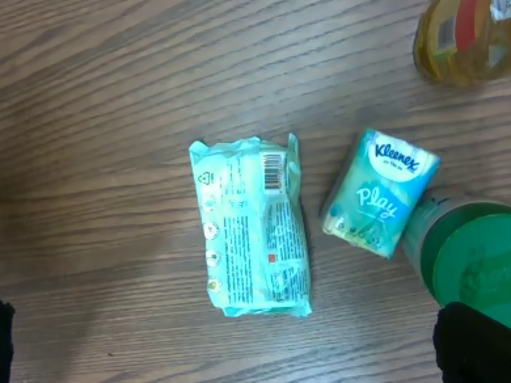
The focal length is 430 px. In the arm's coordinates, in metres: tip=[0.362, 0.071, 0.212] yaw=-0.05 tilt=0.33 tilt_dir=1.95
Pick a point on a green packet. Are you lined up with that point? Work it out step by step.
Green packet: pixel (246, 169)
Spot straight below the gripper: (275, 181)
Offset right in the picture ≈ -0.020 m
Offset up in the picture ≈ 0.007 m
Picture right, in the arm's axes = (cos(yaw), sin(yaw)) = (cos(-0.05), sin(-0.05)) = (0.999, -0.050)
Picture up, in the arm's axes = (-sin(yaw), cos(yaw)) = (0.050, 0.999)
Move = offset right * picture right + offset up * picture up = -0.020 * (0.999, -0.050) + 0.007 * (0.050, 0.999) = (-0.020, 0.008) m
Goal = tip + move = (0.362, 0.071) + (-0.020, 0.008) = (0.342, 0.079) m
Distance to move = sqrt((-0.020)^2 + 0.008^2) = 0.022 m
Lined up (within 0.02 m)? 0.022 >= 0.02, so no
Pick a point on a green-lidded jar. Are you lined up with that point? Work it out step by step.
Green-lidded jar: pixel (489, 259)
Spot straight below the gripper: (275, 181)
Offset right in the picture ≈ 0.111 m
Offset up in the picture ≈ -0.026 m
Picture right, in the arm's axes = (cos(yaw), sin(yaw)) = (cos(-0.05), sin(-0.05)) = (0.999, -0.050)
Picture up, in the arm's axes = (-sin(yaw), cos(yaw)) = (0.050, 0.999)
Move = offset right * picture right + offset up * picture up = 0.111 * (0.999, -0.050) + (-0.026) * (0.050, 0.999) = (0.110, -0.032) m
Goal = tip + move = (0.362, 0.071) + (0.110, -0.032) = (0.472, 0.039) m
Distance to move = sqrt(0.110^2 + (-0.032)^2) = 0.115 m
Lined up (within 0.02 m)? 0.115 >= 0.02, so no
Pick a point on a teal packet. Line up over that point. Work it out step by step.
Teal packet: pixel (389, 168)
Spot straight below the gripper: (275, 181)
Offset right in the picture ≈ 0.072 m
Offset up in the picture ≈ 0.012 m
Picture right, in the arm's axes = (cos(yaw), sin(yaw)) = (cos(-0.05), sin(-0.05)) = (0.999, -0.050)
Picture up, in the arm's axes = (-sin(yaw), cos(yaw)) = (0.050, 0.999)
Move = offset right * picture right + offset up * picture up = 0.072 * (0.999, -0.050) + 0.012 * (0.050, 0.999) = (0.073, 0.008) m
Goal = tip + move = (0.362, 0.071) + (0.073, 0.008) = (0.435, 0.079) m
Distance to move = sqrt(0.073^2 + 0.008^2) = 0.073 m
Lined up before the move (within 0.02 m)? 0.073 >= 0.02, so no
